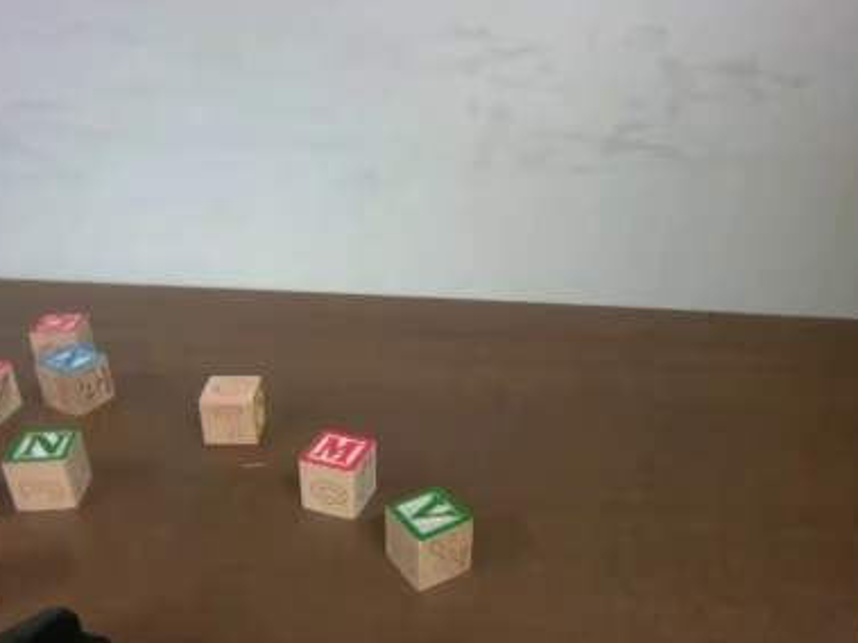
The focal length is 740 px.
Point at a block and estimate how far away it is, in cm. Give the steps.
Pixel: (336, 463)
Edge pixels: (337, 433), (337, 515)
Apparent size = 515 - 433 = 82 px
Actual size ~ 4.2 cm
Distance = focal length * actual size / apparent size = 740 * 4.2 / 82 = 37.9 cm
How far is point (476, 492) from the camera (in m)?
0.403
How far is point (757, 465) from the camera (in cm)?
43.4
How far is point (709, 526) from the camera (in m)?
0.384
